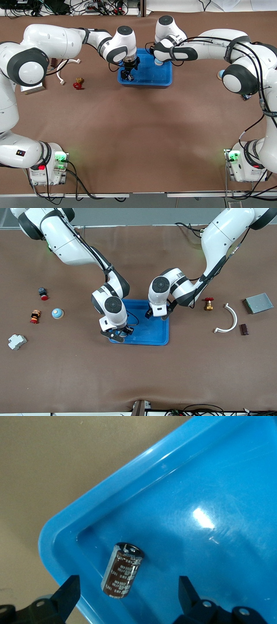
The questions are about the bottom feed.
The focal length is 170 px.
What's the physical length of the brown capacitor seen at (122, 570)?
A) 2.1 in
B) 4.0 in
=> A)
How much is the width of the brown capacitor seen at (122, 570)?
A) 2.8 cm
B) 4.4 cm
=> A)
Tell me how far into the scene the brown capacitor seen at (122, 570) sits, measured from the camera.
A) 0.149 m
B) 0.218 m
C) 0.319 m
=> A)
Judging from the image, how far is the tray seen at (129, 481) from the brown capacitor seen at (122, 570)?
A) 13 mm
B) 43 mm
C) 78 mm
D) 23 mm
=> C)
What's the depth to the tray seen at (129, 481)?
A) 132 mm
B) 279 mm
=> A)
